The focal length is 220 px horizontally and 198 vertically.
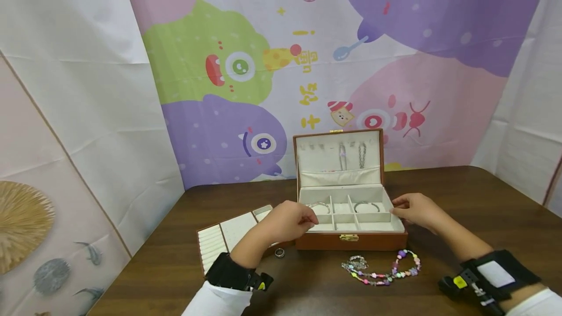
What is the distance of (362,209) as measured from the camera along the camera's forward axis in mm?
586

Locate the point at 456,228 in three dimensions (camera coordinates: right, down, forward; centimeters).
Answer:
(29.1, 13.0, 37.0)

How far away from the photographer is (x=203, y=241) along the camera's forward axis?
0.54 meters

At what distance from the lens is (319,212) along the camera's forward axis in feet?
1.99

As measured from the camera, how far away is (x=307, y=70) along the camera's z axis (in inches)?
23.62

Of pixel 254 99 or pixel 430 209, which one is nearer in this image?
pixel 430 209

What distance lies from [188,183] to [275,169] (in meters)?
0.32

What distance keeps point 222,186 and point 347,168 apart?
453mm

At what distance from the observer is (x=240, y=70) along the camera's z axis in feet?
1.97

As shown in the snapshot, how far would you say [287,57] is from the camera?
1.910 ft

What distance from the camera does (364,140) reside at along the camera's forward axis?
23.23 inches

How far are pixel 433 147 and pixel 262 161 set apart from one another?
549 millimetres

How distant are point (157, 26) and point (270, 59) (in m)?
0.29

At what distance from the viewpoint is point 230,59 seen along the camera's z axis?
23.09 inches

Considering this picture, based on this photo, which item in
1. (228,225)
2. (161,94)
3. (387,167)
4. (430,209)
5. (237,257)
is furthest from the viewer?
(387,167)

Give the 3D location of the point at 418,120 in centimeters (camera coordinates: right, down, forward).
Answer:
(38.7, -12.2, 63.0)

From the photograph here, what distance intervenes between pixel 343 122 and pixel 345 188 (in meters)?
0.22

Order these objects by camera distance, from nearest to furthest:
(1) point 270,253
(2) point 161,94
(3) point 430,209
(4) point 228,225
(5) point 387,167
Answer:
(3) point 430,209 < (1) point 270,253 < (4) point 228,225 < (2) point 161,94 < (5) point 387,167

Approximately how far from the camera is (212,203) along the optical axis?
0.73 meters

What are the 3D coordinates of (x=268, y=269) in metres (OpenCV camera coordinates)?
(-0.031, 0.259, 0.467)

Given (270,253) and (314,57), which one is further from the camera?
(314,57)

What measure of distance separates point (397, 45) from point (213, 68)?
18.61 inches
